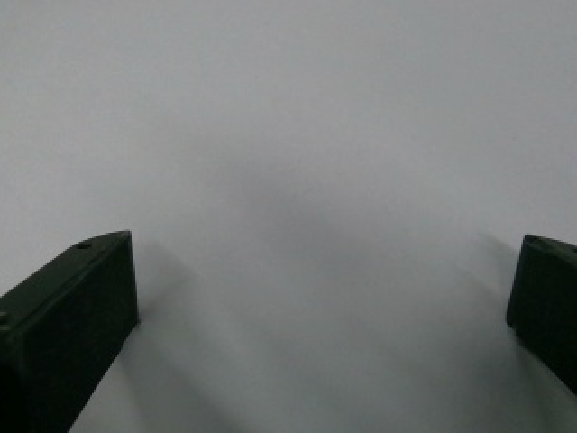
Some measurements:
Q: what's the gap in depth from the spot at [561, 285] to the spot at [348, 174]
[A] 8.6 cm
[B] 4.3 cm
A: [B]
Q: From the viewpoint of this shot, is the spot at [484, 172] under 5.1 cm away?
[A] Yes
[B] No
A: [B]
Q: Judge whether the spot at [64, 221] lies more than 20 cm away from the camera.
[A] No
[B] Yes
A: [A]
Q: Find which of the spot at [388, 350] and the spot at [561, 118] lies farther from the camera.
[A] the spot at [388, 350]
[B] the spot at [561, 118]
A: [B]
